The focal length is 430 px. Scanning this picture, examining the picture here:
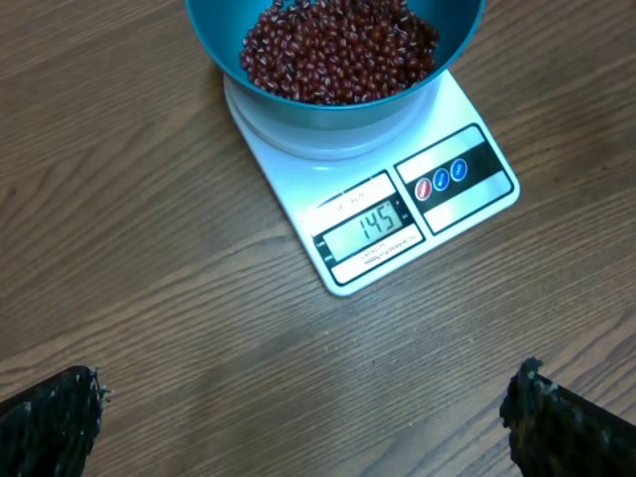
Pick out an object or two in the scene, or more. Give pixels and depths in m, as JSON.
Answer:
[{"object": "scale", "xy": [296, 186], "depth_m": 0.296}, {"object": "beans", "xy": [334, 48], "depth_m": 0.273}]

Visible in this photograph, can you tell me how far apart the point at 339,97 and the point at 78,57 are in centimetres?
23.0

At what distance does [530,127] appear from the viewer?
326 mm

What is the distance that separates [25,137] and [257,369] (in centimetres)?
25.5

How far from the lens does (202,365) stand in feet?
0.954

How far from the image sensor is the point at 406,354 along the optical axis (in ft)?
0.956

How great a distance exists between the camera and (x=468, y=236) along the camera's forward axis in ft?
1.011

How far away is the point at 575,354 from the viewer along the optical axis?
11.43 inches

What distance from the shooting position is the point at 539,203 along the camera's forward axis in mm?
313

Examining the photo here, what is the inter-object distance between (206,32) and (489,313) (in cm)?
25.2

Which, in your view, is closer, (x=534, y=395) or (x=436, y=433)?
(x=534, y=395)

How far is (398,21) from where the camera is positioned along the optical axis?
0.920 ft

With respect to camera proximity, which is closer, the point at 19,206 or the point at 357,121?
the point at 357,121

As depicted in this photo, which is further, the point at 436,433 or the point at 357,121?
the point at 436,433

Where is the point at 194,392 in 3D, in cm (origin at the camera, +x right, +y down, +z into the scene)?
(-8.3, 10.4, 28.7)

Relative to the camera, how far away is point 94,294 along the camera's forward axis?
0.990 ft

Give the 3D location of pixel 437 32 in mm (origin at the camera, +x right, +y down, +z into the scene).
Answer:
(76, -130, 272)

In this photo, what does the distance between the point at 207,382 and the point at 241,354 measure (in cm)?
2.9
